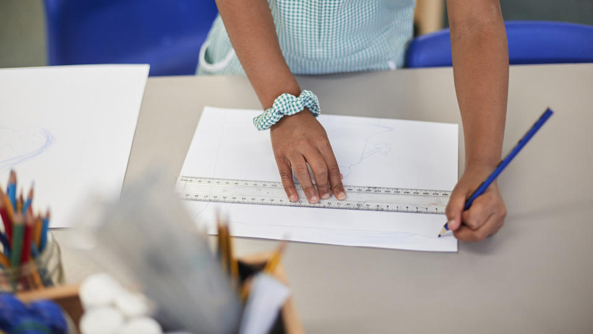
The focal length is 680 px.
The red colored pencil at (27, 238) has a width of 6 millimeters.
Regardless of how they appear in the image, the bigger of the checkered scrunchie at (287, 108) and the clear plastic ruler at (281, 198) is the clear plastic ruler.
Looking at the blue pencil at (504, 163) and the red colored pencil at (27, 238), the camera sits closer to the red colored pencil.
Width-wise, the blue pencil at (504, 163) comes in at 8 millimeters.
